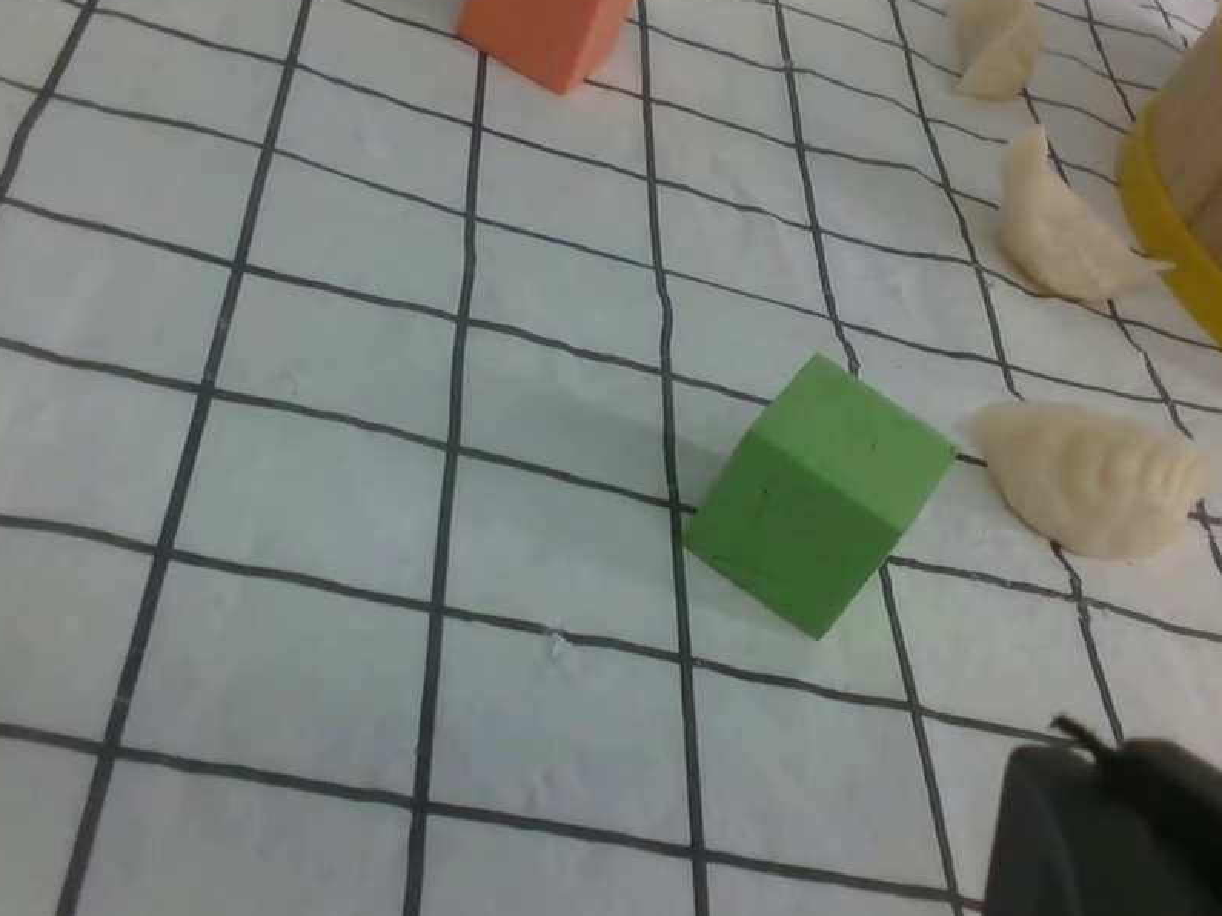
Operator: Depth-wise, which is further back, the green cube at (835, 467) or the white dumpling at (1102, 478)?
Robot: The white dumpling
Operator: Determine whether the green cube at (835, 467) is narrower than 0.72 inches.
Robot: No
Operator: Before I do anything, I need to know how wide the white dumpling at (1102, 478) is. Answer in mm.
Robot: Roughly 33 millimeters
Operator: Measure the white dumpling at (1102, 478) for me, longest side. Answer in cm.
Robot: Roughly 4.8 centimeters
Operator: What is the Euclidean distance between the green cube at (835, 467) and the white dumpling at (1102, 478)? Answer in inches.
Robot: Roughly 3.7 inches
